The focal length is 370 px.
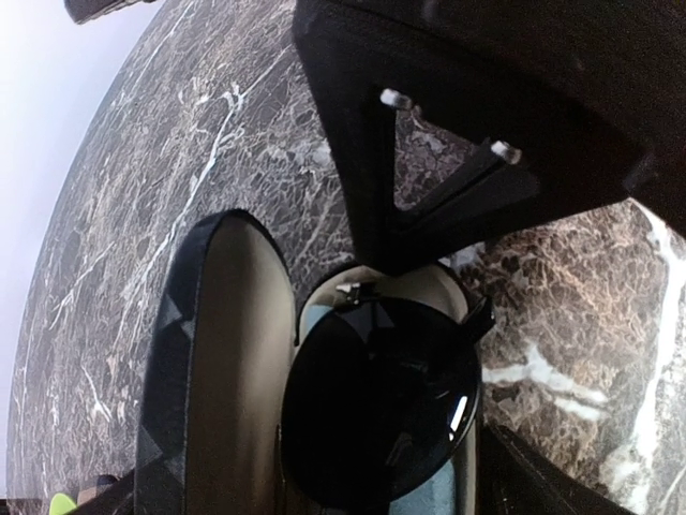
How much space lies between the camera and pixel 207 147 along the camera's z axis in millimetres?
215

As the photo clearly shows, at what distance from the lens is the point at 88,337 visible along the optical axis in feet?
0.812

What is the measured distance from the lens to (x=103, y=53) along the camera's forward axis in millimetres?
418

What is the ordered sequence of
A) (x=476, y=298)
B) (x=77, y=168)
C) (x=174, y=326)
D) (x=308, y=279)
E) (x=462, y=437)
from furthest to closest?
1. (x=77, y=168)
2. (x=308, y=279)
3. (x=476, y=298)
4. (x=462, y=437)
5. (x=174, y=326)

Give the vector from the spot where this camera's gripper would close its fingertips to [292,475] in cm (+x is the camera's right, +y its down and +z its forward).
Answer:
(-1.4, 0.7, -0.2)

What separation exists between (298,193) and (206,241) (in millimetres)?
95

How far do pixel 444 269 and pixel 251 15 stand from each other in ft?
0.863

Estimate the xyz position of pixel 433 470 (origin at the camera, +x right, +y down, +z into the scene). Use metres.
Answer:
(0.026, 0.055, 0.083)

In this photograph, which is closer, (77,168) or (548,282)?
(548,282)

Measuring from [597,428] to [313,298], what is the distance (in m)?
0.100

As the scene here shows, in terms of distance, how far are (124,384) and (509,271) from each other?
8.94 inches

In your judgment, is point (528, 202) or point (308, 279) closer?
point (528, 202)

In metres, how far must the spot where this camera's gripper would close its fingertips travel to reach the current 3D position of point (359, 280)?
0.054

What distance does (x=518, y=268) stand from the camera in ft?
0.345

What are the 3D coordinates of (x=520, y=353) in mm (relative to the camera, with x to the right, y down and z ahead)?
(56, 28, 98)

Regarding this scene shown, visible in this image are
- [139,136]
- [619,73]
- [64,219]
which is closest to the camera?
[619,73]

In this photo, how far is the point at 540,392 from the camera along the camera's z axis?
0.301ft

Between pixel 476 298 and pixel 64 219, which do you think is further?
pixel 64 219

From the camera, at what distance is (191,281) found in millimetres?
66

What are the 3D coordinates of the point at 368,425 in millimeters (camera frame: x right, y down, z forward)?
(9, 45, 91)

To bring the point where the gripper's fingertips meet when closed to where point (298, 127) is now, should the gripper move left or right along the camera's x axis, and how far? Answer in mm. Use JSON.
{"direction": "left", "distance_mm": 20}

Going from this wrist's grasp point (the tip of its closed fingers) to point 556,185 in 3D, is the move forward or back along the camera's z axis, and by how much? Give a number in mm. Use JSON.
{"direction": "back", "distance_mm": 35}

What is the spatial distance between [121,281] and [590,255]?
10.65 inches

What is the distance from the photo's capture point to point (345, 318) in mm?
106

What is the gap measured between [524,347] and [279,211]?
0.117 m

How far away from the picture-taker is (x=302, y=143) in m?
0.170

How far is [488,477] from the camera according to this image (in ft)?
0.264
